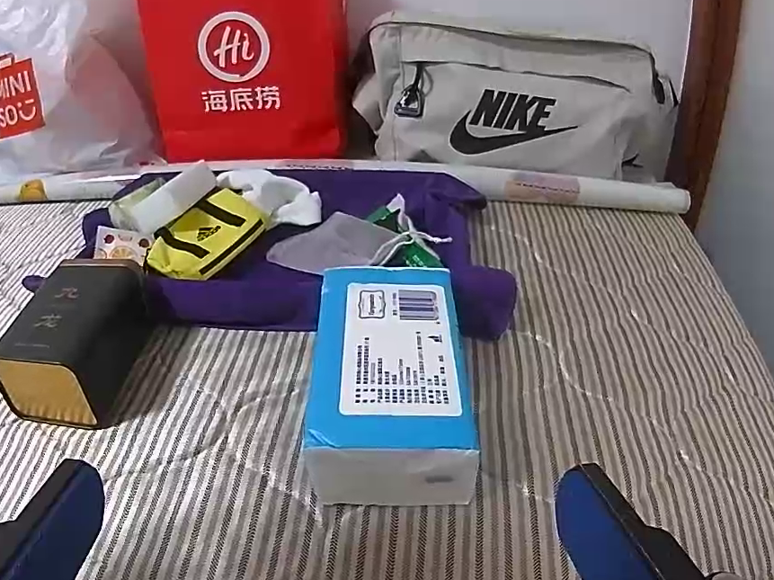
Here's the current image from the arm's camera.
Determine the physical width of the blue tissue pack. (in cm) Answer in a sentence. Side to side, the width of the blue tissue pack is about 8.6 cm.
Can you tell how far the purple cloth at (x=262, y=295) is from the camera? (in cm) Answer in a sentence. In this image, the depth of the purple cloth at (x=262, y=295) is roughly 41.3 cm.
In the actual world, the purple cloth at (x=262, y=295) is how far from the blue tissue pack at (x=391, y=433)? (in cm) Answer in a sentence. The distance from the purple cloth at (x=262, y=295) to the blue tissue pack at (x=391, y=433) is 17.9 cm.
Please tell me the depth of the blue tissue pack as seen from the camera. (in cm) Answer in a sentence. As far as I can tell, the blue tissue pack is 27.1 cm from the camera.
